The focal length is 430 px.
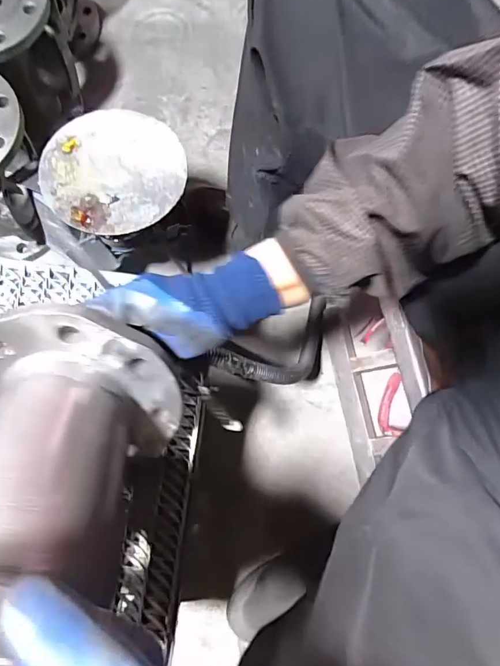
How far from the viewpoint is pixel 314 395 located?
27.39 inches

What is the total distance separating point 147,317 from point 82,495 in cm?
13.5

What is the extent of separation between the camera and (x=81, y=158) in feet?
1.565

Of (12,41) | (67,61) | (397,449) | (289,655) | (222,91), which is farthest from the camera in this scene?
(222,91)

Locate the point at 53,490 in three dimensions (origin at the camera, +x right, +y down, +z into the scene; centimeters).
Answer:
(-11.8, 9.4, 24.3)

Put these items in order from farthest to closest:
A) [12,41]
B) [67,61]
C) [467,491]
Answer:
[67,61], [12,41], [467,491]

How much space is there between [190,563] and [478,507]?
0.418 meters

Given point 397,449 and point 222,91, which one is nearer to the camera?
point 397,449

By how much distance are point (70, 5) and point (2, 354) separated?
805 millimetres

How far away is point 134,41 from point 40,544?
0.931 m

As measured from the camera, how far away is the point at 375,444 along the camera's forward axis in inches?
25.66

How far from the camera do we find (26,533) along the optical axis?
8.64 inches

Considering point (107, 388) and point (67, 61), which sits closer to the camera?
point (107, 388)

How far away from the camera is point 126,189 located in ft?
1.564

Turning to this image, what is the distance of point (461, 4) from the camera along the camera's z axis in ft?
1.160

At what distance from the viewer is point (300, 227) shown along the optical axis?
0.321 metres

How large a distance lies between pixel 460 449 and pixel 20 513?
1.054 feet

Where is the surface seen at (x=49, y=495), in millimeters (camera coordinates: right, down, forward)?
(-119, 96, 240)

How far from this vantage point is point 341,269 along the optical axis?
0.310 meters

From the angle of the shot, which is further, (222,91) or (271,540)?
(222,91)

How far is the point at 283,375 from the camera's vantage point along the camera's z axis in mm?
539

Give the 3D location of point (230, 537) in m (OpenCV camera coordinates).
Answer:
(-0.030, 0.292, 0.612)

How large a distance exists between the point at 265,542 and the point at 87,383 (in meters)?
0.422
